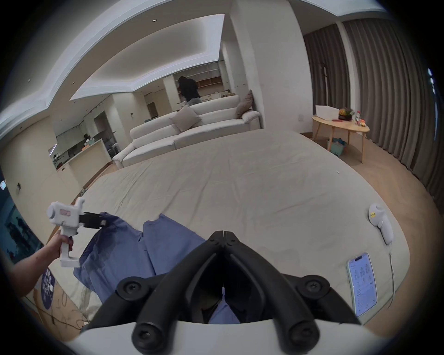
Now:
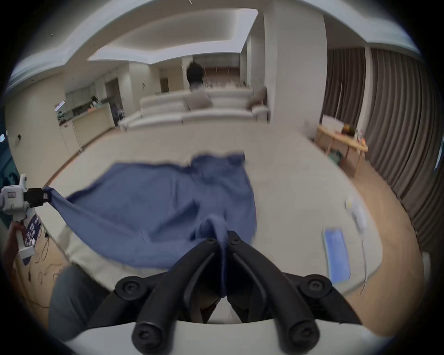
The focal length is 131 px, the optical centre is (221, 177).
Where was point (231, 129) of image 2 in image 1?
[223, 148]
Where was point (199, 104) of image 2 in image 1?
[189, 123]
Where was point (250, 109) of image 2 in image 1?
[240, 118]
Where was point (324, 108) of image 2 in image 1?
[314, 97]
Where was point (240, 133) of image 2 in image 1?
[234, 151]
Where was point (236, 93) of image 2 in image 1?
[223, 104]
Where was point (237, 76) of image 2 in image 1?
[221, 86]
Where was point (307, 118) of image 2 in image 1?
[301, 112]
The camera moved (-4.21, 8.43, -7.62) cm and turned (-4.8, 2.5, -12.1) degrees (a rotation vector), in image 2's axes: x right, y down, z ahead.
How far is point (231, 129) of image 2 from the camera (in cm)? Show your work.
Match in image 1: (223, 148)
Lens distortion: small
Corrected for the turn = (223, 148) rotated by (4.8, -2.5, 12.1) degrees = (225, 137)
Disparity in y = 137 - 129 = 8 px, too small to triangulate
Estimated depth ~ 83.6 cm
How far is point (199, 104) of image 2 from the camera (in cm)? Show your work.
Match in image 1: (189, 123)
Lens distortion: too large to triangulate
Estimated depth ~ 209.2 cm
